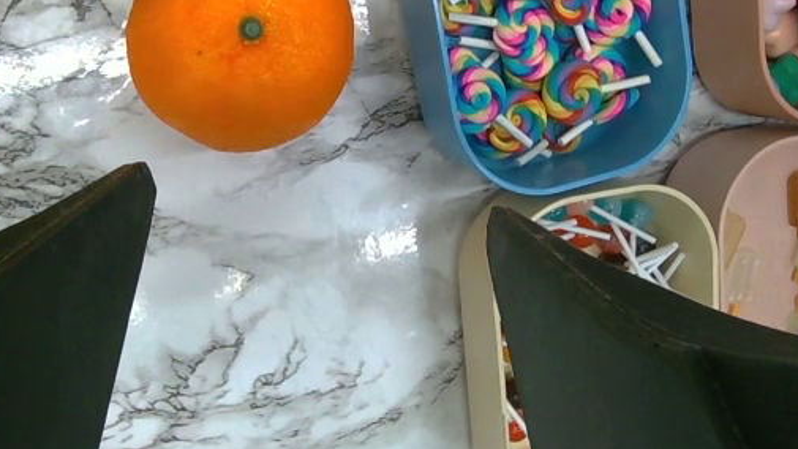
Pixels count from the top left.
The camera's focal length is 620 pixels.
> What's the left-right separation from the fingertips to the beige tray seen at column 677, row 214 (cm)? No need to be exact. Don't use digits.
Right by fifteen centimetres
> How much space is there between your fingertips and the blue tray seen at column 613, row 147 (cm)? No need to be exact. Don't use digits.
Sixteen centimetres
> fingertips to the orange, forward component along the gripper's axis only (cm)? No need to be exact. Don't use digits.
Six centimetres
> Does the orange lie on the left-hand or right-hand side of the gripper?
Left
> gripper pushed 12 centimetres where it points... still short of the beige tray seen at column 677, row 214? Answer yes or no.
No
